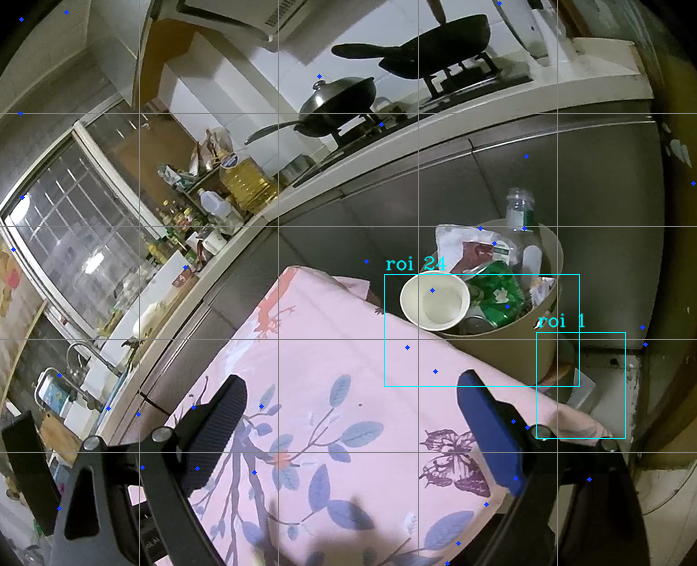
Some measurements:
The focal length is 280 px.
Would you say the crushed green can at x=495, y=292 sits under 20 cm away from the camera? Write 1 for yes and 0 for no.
0
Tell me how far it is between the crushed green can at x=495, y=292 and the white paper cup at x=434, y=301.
About 7.2 cm
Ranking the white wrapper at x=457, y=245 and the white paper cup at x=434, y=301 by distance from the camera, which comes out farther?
The white wrapper
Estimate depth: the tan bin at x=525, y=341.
About 25.9 cm
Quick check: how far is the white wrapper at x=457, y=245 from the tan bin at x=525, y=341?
About 18.5 cm
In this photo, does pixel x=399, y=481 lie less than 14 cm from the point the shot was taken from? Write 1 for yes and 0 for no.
0
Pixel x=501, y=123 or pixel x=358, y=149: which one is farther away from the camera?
Pixel x=358, y=149
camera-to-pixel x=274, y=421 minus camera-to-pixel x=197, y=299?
About -47.4 cm
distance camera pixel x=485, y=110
About 34.2 cm
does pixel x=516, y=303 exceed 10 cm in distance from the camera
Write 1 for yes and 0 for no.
1
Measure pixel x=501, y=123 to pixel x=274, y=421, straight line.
About 56.1 cm
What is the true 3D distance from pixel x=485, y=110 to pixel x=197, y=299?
About 89.1 cm
